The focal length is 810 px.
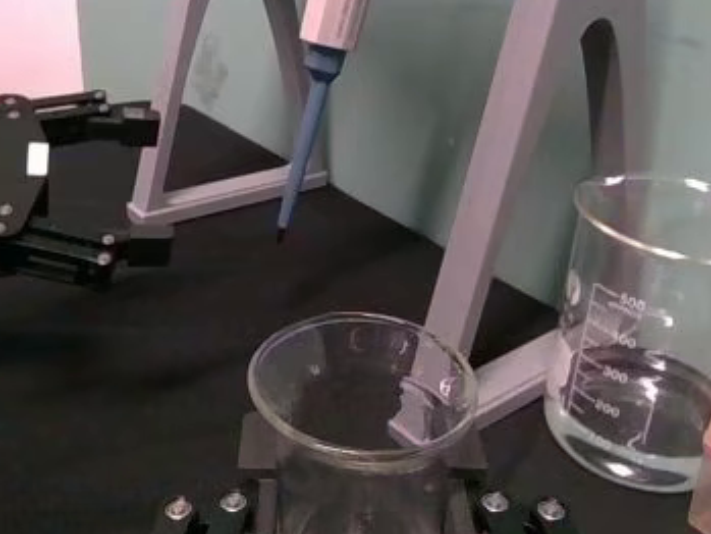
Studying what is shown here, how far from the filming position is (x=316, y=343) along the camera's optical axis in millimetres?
174

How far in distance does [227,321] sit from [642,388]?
0.23m

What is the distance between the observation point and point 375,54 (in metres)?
0.58

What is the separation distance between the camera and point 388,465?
0.493 feet

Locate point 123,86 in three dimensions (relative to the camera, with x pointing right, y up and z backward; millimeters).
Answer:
(-287, 222, -962)

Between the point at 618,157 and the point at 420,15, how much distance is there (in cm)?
20.2

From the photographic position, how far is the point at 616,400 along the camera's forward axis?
0.36 metres

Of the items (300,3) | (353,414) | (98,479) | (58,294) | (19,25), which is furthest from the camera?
(19,25)

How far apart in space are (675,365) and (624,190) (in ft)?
0.30

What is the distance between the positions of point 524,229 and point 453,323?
16.7 centimetres

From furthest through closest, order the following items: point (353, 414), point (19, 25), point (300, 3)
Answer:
1. point (19, 25)
2. point (300, 3)
3. point (353, 414)

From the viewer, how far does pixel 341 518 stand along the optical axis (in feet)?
0.51

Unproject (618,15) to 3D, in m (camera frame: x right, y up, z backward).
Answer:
(0.113, 0.108, -0.340)

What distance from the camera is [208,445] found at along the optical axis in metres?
0.37

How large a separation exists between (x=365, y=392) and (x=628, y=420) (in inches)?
8.44

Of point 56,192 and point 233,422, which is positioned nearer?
point 233,422

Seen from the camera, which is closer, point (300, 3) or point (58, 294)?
point (58, 294)

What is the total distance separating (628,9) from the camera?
1.122ft

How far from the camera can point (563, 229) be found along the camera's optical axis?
48.9 centimetres

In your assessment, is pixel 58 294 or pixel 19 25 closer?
pixel 58 294

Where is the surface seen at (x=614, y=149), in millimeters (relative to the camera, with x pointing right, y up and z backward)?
(125, 57, -391)

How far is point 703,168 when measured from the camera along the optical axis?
15.96 inches

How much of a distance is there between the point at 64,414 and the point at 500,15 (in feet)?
1.10
